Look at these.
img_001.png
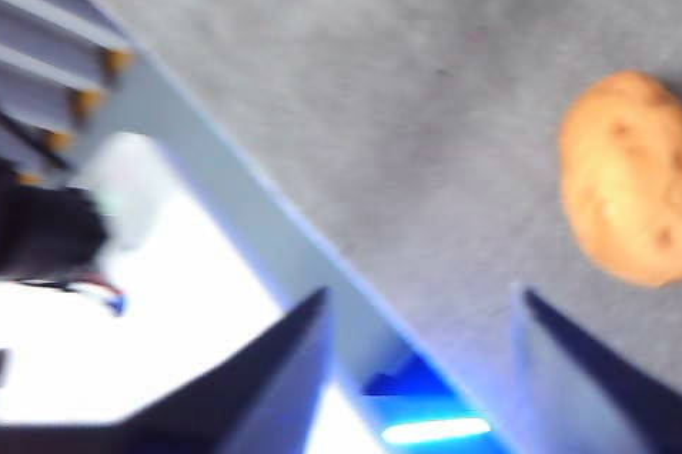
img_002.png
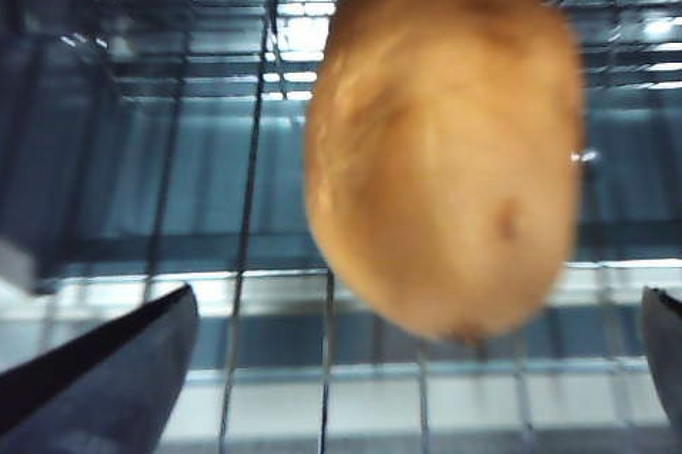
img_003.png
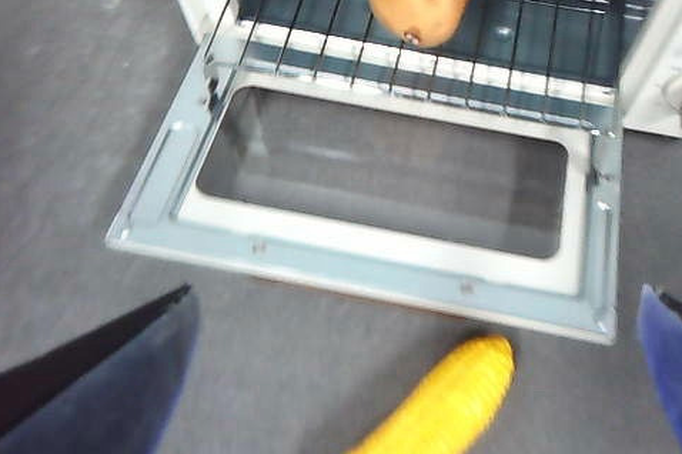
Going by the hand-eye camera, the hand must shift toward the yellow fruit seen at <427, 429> down.
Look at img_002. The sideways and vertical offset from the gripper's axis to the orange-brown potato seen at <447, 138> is 0.003m to the right and 0.036m up.
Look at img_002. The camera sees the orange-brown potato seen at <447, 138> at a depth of 0.121m.
